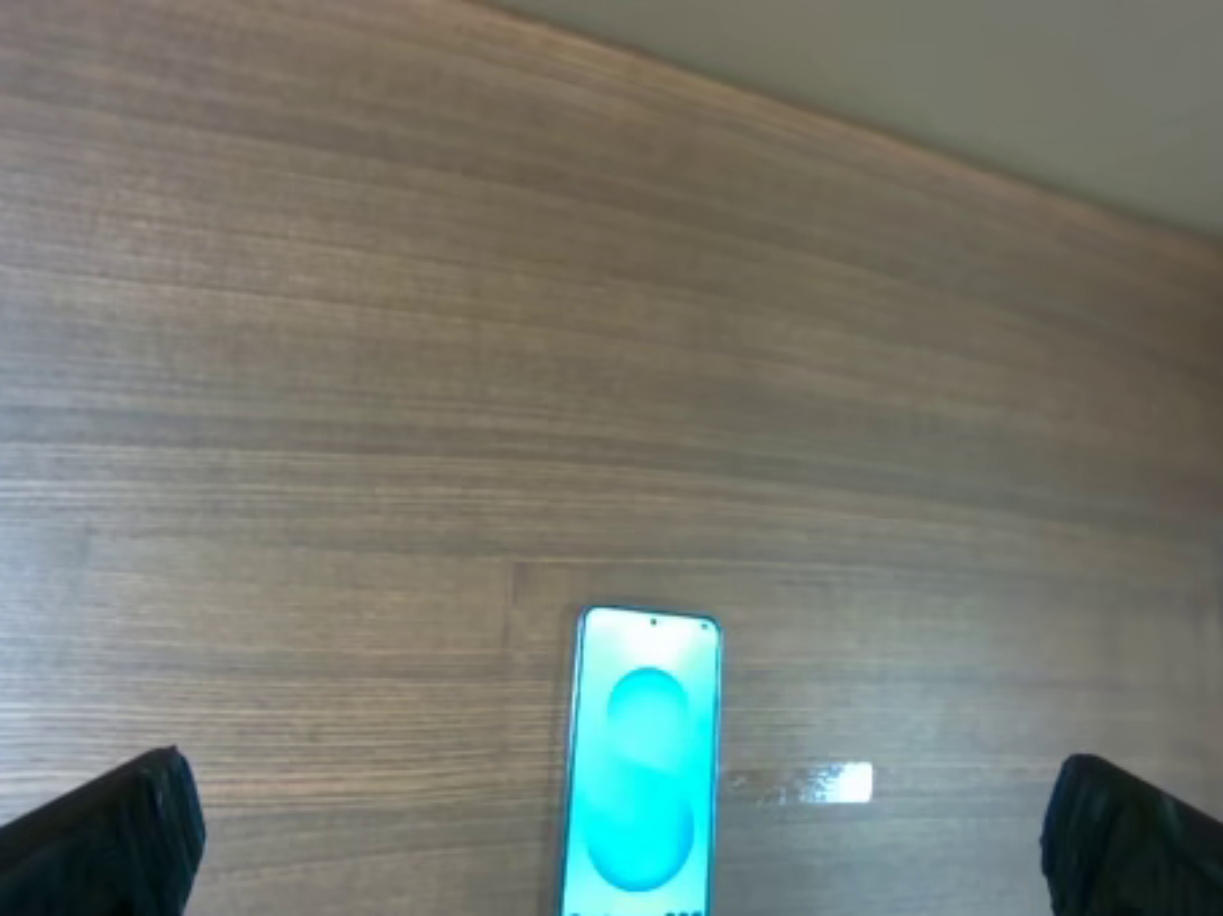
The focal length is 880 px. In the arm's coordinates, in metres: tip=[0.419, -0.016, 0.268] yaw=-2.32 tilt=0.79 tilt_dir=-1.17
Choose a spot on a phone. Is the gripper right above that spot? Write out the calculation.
Phone: at (649, 652)
Going straight down, the gripper lands at: (361, 734)
Offset right in the image ≈ 0.122 m
Offset up in the image ≈ 0.037 m
Image right, in the arm's axes = (cos(yaw), sin(yaw)) = (cos(-2.32), sin(-2.32)) = (-0.681, -0.732)
Image up, in the arm's axes = (-sin(yaw), cos(yaw)) = (0.732, -0.681)
Move = offset right × image right + offset up × image up = 0.122 × (-0.681, -0.732) + 0.037 × (0.732, -0.681) = (-0.056, -0.115) m
Target = tip + move = (0.419, -0.016) + (-0.056, -0.115) = (0.363, -0.131) m
Distance to move = √((-0.056)² + (-0.115)²) = 0.128 m
Lined up (within 0.02 m)? 0.128 ≥ 0.02, so no
